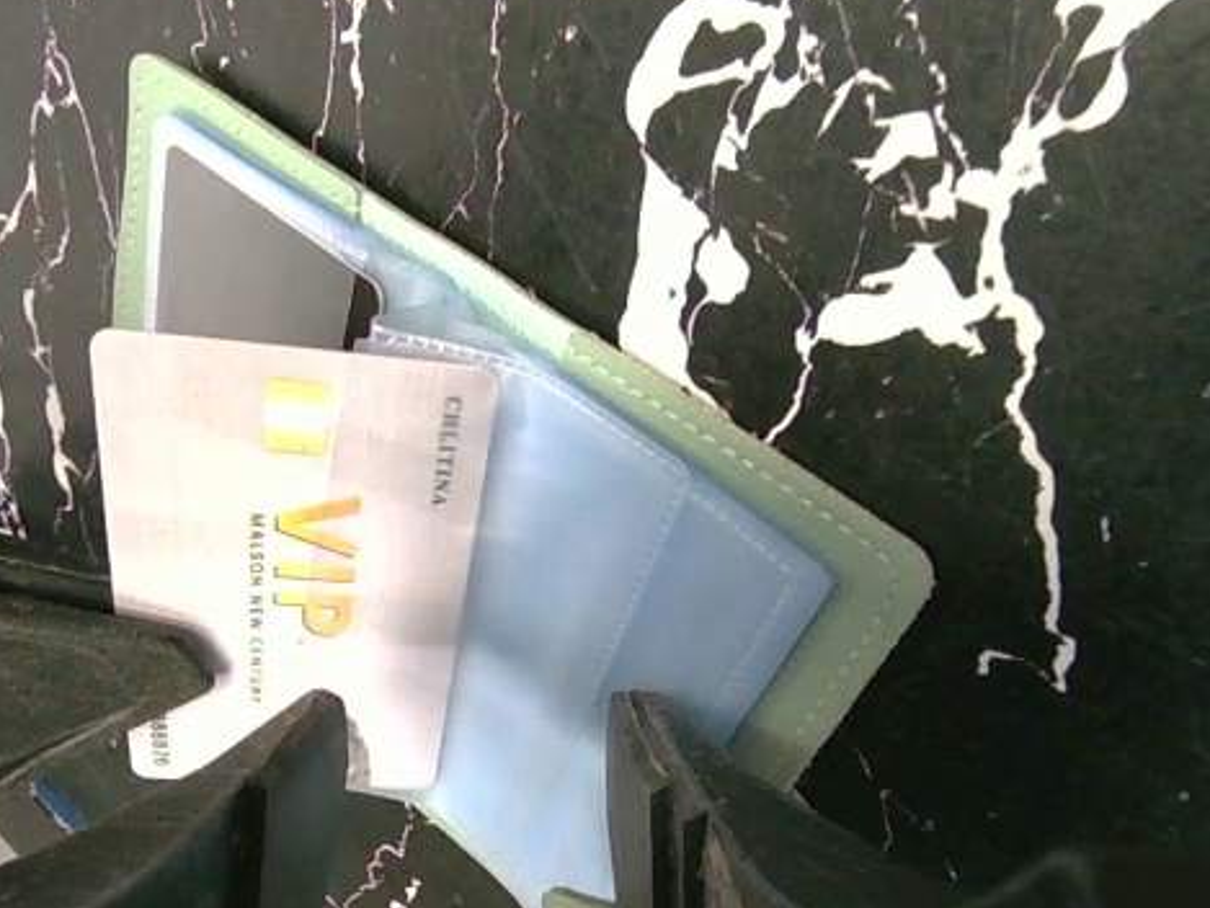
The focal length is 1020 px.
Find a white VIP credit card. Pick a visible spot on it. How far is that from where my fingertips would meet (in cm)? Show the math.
Where the fingertips would meet: pixel (475, 707), depth: about 14.9 cm
White VIP credit card: pixel (290, 486), depth: about 14.7 cm
Ahead = object depth - fingertip depth = 14.7 - 14.9 = -0.2 cm
Right of the fingertips: about -2.7 cm
Down from the fingertips: about -3.2 cm
Distance = sqrt(ahead^2 + right^2 + down^2) = sqrt((-0.2)^2 + (-2.7)^2 + (-3.2)^2) = 4.2 cm
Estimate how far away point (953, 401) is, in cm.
11.3
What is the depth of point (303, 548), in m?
0.154
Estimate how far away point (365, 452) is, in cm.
14.6
